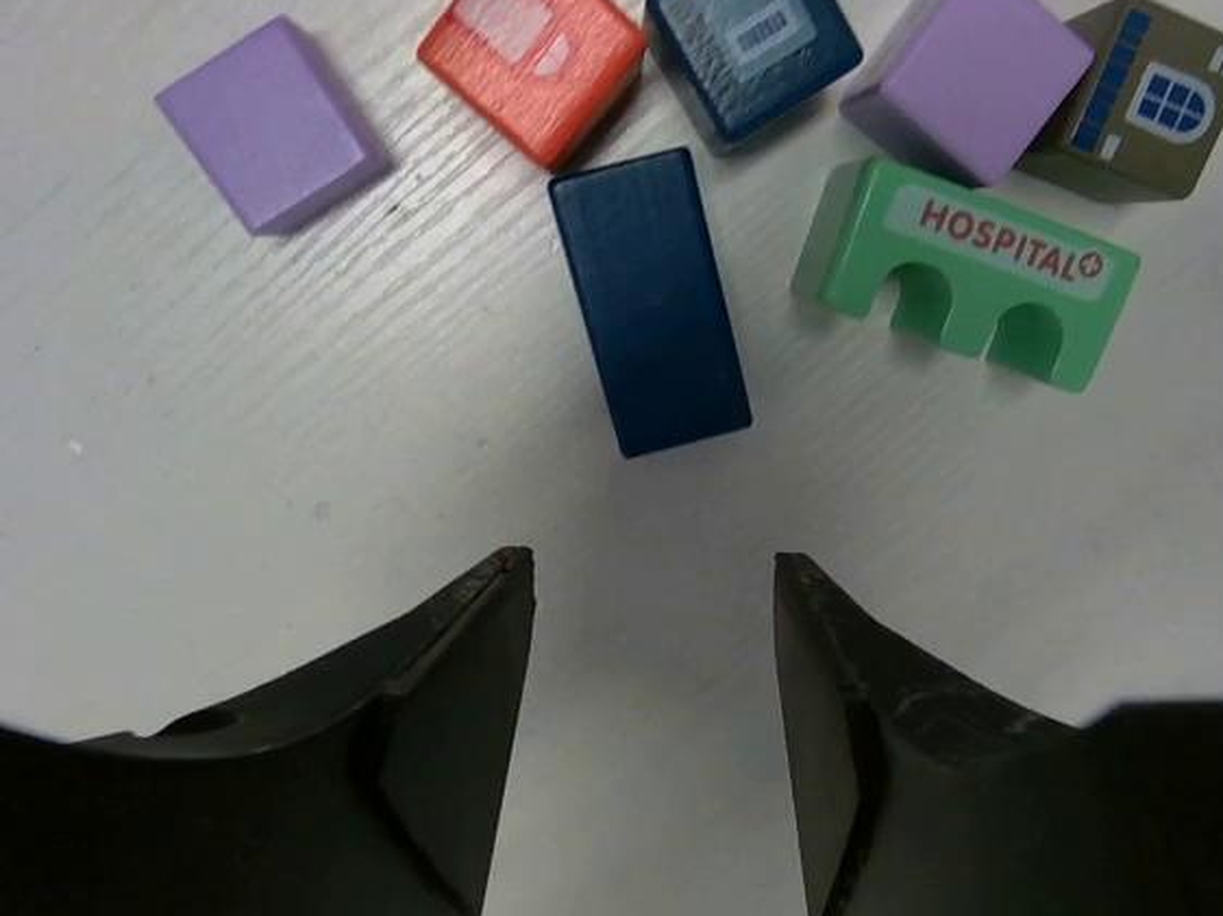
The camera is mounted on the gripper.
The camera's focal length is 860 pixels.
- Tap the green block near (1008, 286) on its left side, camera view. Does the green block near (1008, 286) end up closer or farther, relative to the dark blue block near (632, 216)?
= farther
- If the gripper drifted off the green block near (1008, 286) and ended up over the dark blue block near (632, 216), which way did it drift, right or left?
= left
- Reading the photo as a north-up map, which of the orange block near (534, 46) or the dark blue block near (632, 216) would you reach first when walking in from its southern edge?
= the dark blue block
